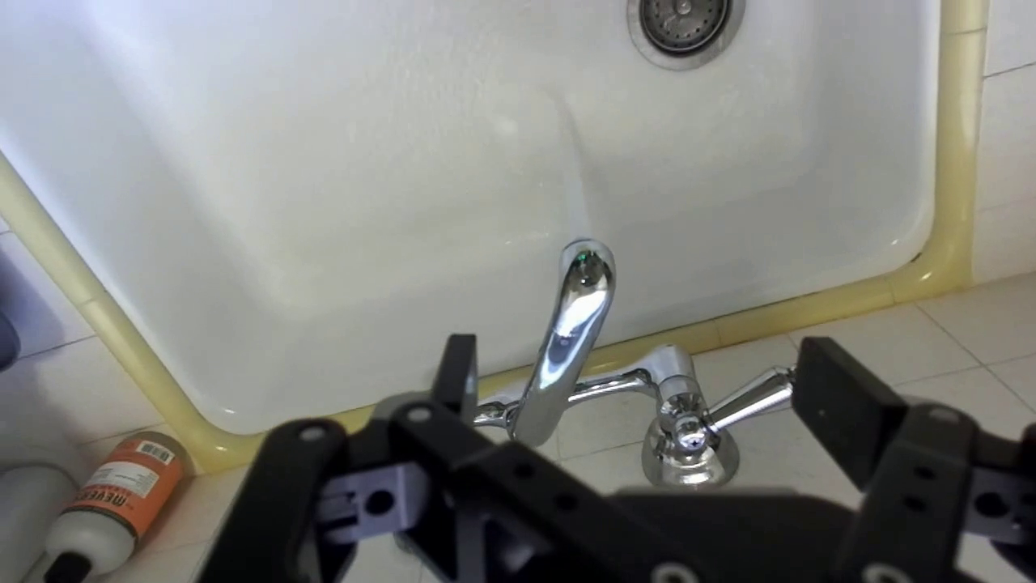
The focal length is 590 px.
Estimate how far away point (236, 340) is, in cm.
67.3
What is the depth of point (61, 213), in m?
0.524
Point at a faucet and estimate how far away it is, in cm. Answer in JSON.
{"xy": [675, 374], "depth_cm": 38.8}
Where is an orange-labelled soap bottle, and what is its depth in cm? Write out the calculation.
Location: (125, 487)
Edges: (80, 488), (143, 536)
Apparent size = sqrt((143 - 80)^2 + (536 - 488)^2) = 79 px
Physical size: about 7.1 cm
Distance from the camera = focal length * physical size / apparent size = 590 * 7.1 / 79 = 53.0 cm
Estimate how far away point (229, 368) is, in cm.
64.9
